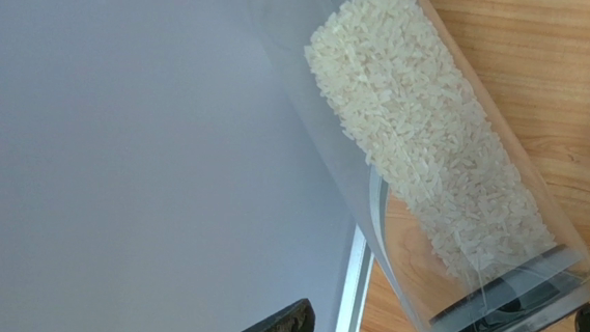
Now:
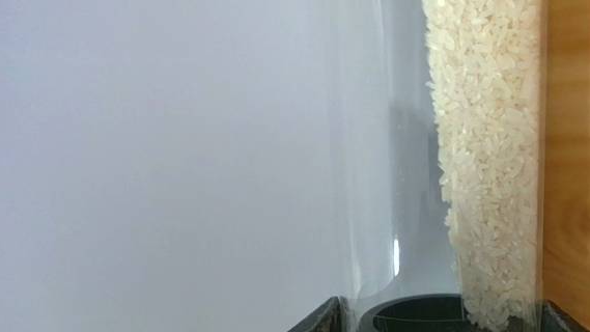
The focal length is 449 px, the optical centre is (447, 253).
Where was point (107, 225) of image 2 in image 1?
[53, 202]
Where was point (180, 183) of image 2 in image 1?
[130, 173]
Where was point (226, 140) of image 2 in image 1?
[177, 142]
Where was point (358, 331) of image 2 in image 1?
moved
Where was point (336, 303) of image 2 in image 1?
on the gripper
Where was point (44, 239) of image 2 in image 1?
out of view
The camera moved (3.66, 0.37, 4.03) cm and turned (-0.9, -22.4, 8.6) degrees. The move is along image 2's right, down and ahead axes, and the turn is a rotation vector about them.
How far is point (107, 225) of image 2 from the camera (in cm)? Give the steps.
Match in image 1: (53, 202)
Lens distortion: small
Corrected for the turn = (53, 202) rotated by (0.9, 22.4, -8.6) degrees = (290, 242)
Parallax in x = 290 − 107 = 183 px
Pixels from centre = 290 − 447 = -157 px
Depth = (focal length × move right − pixels from centre × move ahead) / parallax = (449 × 3.66 − (-157) × 4.03) / 183 = (1643.34 − (-632.71)) / 183 = 2276.05 / 183 = 12.4 cm
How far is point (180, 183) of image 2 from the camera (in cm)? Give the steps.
Match in image 1: (130, 173)
Lens distortion: small
Corrected for the turn = (130, 173) rotated by (0.9, 22.4, -8.6) degrees = (337, 208)
Parallax in x = 337 − 180 = 157 px
Pixels from centre = 337 − 447 = -110 px
Depth = (focal length × move right − pixels from centre × move ahead) / parallax = (449 × 3.66 − (-110) × 4.03) / 157 = (1643.34 − (-443.3)) / 157 = 2086.64 / 157 = 13.3 cm
